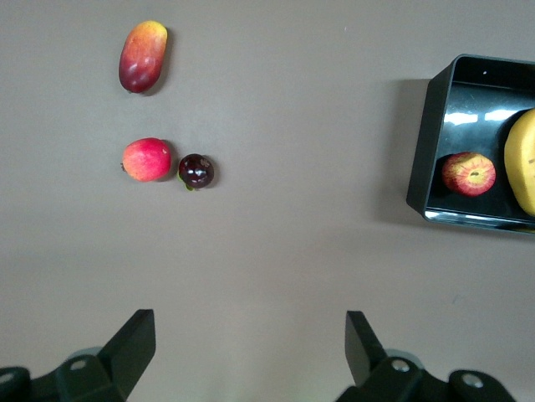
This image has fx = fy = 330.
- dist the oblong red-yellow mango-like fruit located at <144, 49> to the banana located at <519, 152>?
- That's roughly 63.0 centimetres.
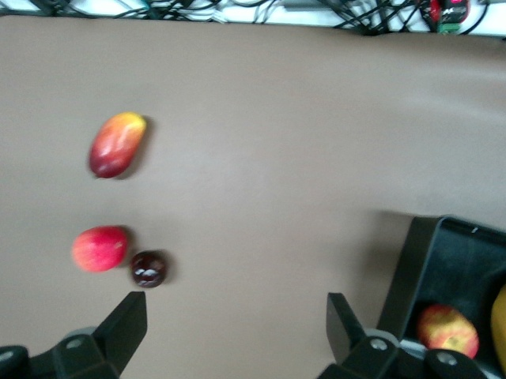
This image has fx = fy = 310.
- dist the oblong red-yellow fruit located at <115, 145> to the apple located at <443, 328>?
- That's roughly 54.4 centimetres.
